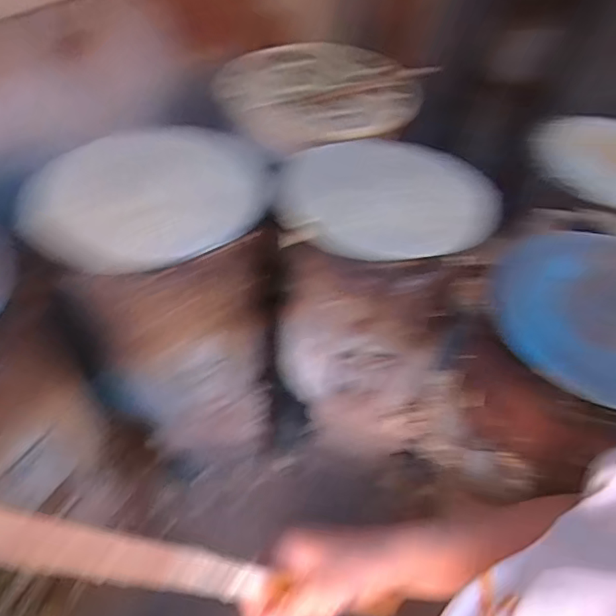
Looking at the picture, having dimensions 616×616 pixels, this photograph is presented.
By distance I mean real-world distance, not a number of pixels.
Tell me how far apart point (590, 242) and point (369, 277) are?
1.283ft

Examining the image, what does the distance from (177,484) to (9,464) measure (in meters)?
0.583

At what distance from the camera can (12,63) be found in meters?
1.125

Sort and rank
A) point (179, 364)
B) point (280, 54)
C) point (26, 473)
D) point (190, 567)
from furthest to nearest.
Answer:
point (280, 54)
point (179, 364)
point (26, 473)
point (190, 567)

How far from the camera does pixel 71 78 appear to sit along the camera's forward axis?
1.205 m

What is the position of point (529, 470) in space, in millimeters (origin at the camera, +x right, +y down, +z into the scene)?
(378, 277, 862)

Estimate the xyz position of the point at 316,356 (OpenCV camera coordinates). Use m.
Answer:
(0.019, 0.104, 1.089)

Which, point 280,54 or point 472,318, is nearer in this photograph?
point 472,318

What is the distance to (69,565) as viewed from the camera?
30.3 centimetres

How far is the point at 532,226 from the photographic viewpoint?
120.2 cm

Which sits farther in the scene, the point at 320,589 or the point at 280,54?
the point at 280,54

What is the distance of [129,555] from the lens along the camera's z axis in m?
0.326

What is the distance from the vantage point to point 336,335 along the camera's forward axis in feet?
3.319

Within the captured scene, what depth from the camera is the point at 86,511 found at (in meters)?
0.952

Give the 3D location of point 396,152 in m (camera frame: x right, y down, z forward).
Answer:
(0.177, -0.309, 1.006)

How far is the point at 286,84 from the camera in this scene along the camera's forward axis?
1.219 meters

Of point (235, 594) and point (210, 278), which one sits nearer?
point (235, 594)

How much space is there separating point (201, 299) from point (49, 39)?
0.736 m

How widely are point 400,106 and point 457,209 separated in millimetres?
405

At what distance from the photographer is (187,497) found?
1.350 metres

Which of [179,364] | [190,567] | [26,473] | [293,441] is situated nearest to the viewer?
[190,567]

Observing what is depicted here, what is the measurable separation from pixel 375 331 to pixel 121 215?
0.497 m

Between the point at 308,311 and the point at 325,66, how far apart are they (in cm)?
67.9
